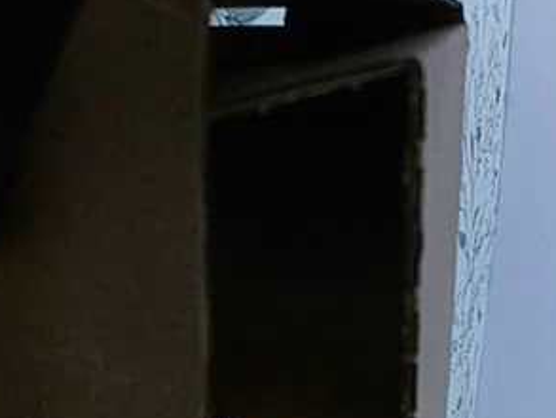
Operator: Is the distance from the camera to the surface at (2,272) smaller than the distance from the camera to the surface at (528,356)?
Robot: Yes.
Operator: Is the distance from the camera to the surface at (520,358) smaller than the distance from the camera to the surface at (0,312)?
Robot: No.
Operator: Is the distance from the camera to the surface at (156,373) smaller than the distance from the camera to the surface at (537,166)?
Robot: Yes.
